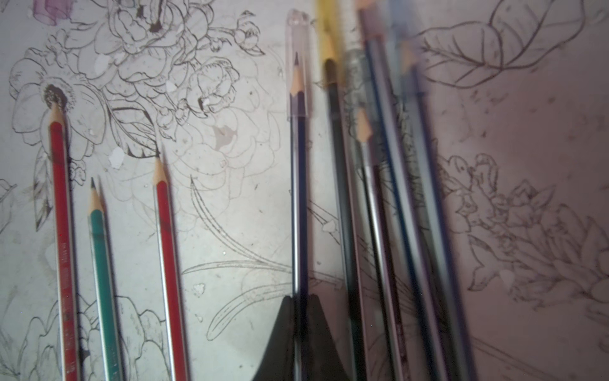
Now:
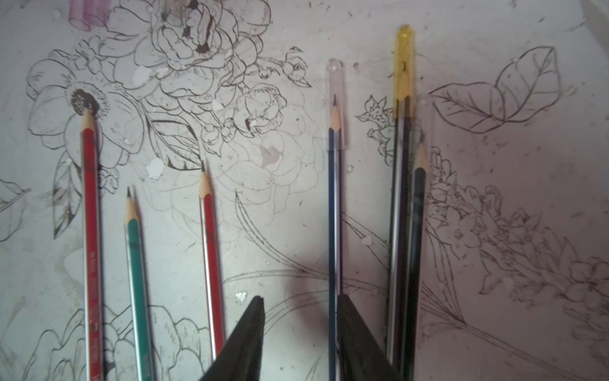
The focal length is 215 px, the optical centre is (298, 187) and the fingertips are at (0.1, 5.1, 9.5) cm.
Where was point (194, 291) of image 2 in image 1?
[155, 282]
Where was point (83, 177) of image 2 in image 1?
[53, 170]
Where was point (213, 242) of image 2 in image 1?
[168, 231]
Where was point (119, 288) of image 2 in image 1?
[90, 278]
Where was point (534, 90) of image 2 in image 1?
[544, 22]
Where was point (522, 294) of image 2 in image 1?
[526, 292]
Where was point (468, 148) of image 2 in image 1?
[453, 108]
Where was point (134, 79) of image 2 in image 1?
[96, 68]
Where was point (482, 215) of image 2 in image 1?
[472, 192]
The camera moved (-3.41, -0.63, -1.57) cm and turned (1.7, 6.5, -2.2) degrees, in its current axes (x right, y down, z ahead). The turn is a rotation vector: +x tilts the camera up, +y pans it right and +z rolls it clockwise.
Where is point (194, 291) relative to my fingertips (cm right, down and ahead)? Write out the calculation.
Match in image 1: (155, 282)
Lens distortion: small
Without the rotation = (155, 282) rotated by (-1.7, -6.5, 2.2) degrees = (110, 292)
Disparity in x = 110 − 194 = -84 px
Pixels from centre = 110 − 298 = -188 px
Depth = (focal length × move right − pixels from centre × move ahead) ÷ disparity = (215 × (-3.41) − (-188) × (-1.57)) ÷ (-84) = (-733.15 − 295.16) ÷ (-84) = -1028.31 ÷ (-84) = 12.2 cm
Right of the camera ≈ -6.0 cm
Down from the camera ≈ 5.6 cm
Offset = (right, down, depth) − fingertips = (-6.0, 5.6, 12.2) − (0.1, 5.1, 9.5) = (-6.1, 0.5, 2.7) cm
Between the fingers? no
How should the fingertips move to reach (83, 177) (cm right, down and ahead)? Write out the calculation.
Match in image 1: (53, 170)
Lens distortion: small
Without the rotation = (53, 170) rotated by (-1.7, -6.5, 2.2) degrees = (-10, 163)
Disparity in x = -10 − 83 = -93 px
Pixels from centre = -10 − 298 = -308 px
Depth = (focal length × move right − pixels from centre × move ahead) ÷ disparity = (215 × (-3.41) − (-308) × (-1.57)) ÷ (-93) = (-733.15 − 483.56) ÷ (-93) = -1216.71 ÷ (-93) = 13.1 cm
Right of the camera = (x − centre x) × depth ÷ focal length = (83 − 298) × 13.1 ÷ 215 = -13.1 cm
Down from the camera = (y − centre y) × depth ÷ focal length = (177 − 187) × 13.1 ÷ 215 = -0.6 cm
Offset = (right, down, depth) − fingertips = (-13.1, -0.6, 13.1) − (0.1, 5.1, 9.5) = (-13.2, -5.7, 3.6) cm
Between the fingers? no
